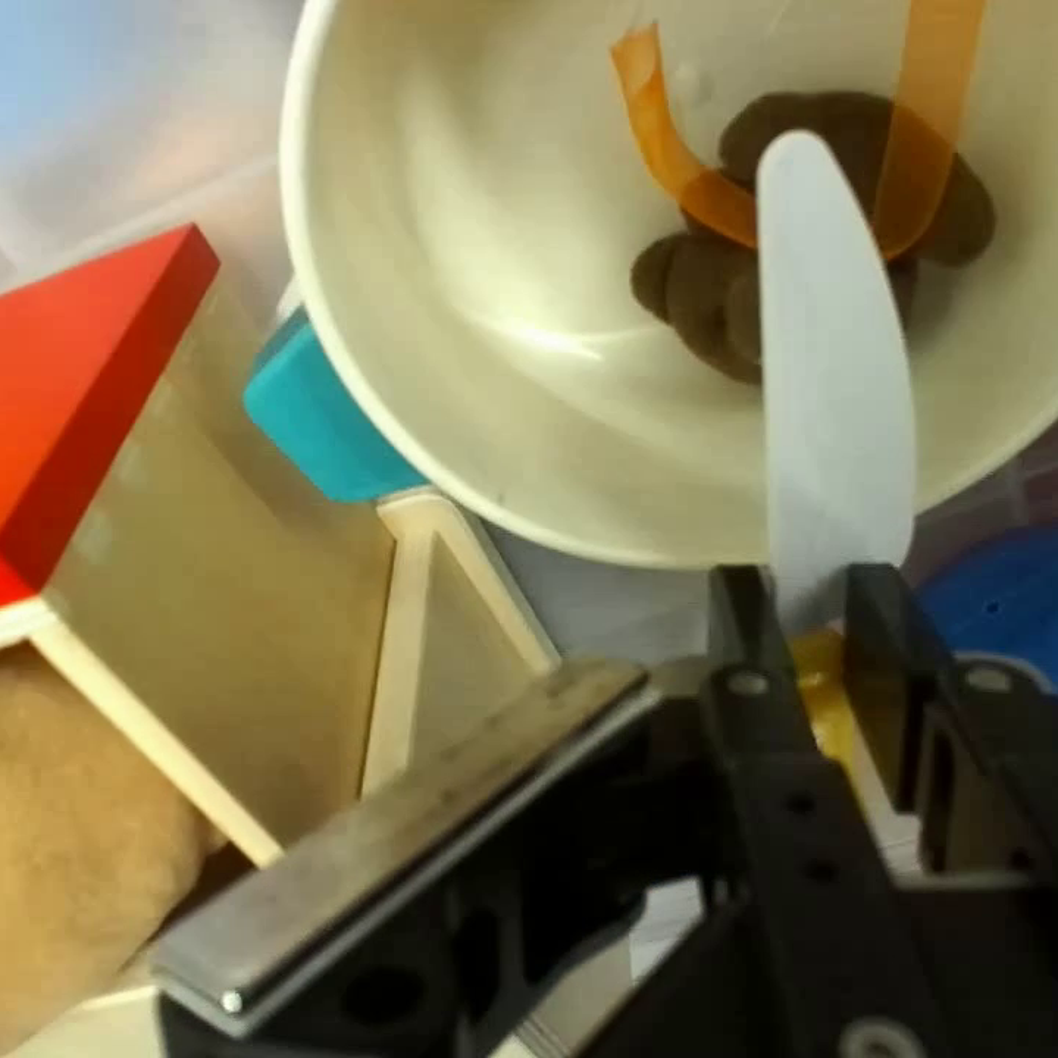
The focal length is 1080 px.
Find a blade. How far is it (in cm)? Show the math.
Location: (841, 416)
Edges: (830, 153), (844, 567)
Apparent size = √((844 - 830)² + (567 - 153)²) = 414 px
Real size ≈ 6.1 cm
Distance = focal length · real size / apparent size = 1080 · 6.1 / 414 = 15.9 cm
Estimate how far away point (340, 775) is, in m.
0.192
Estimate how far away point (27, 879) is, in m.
0.148
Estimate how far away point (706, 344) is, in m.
0.203
